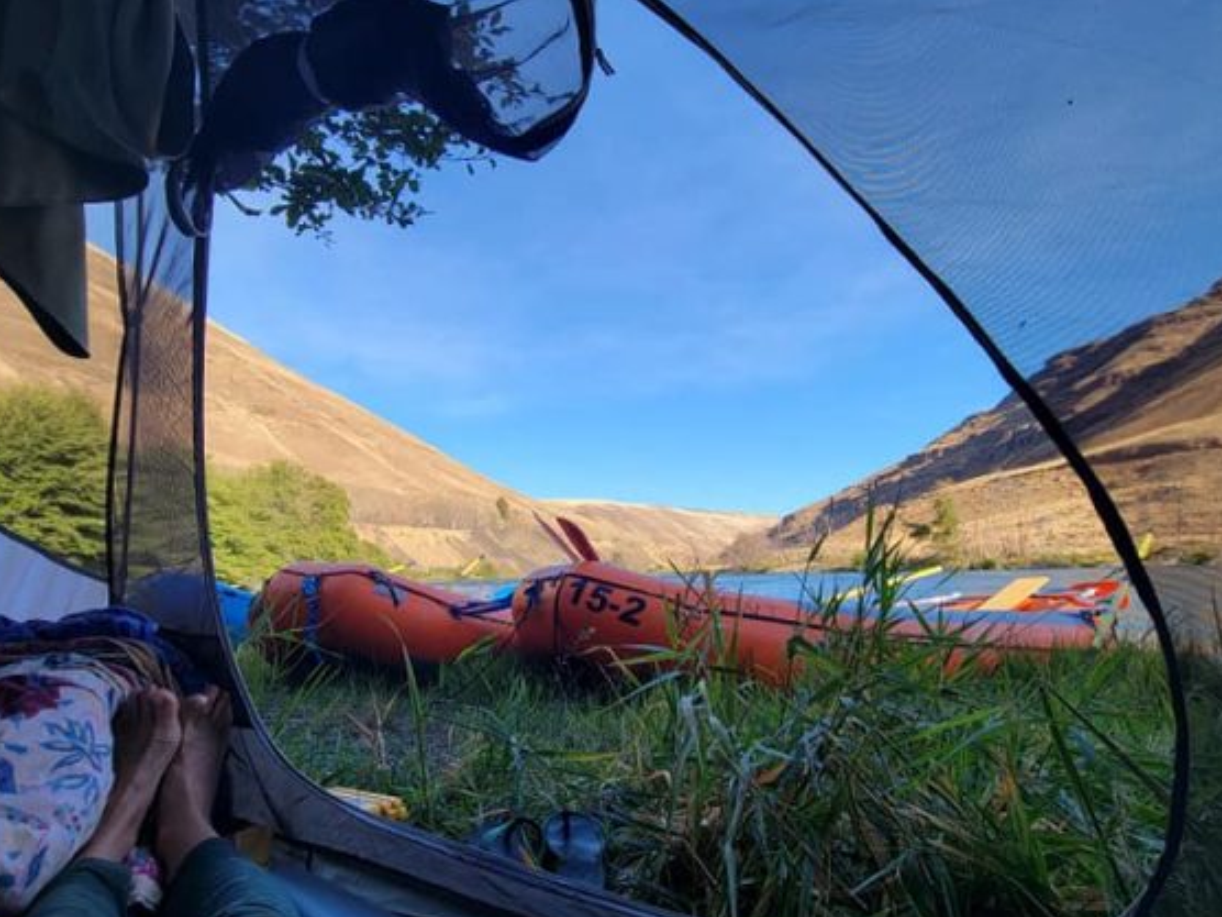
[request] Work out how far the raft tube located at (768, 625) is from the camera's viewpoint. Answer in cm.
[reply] 444.5 cm, roughly.
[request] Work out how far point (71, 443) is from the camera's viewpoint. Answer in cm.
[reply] 491.3 cm, roughly.
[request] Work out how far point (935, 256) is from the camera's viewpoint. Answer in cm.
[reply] 213.3 cm, roughly.
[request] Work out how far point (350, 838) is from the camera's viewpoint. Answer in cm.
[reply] 358.8 cm, roughly.
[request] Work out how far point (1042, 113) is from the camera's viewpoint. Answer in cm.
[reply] 198.6 cm, roughly.
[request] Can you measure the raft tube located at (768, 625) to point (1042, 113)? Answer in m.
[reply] Close to 2.873 m.
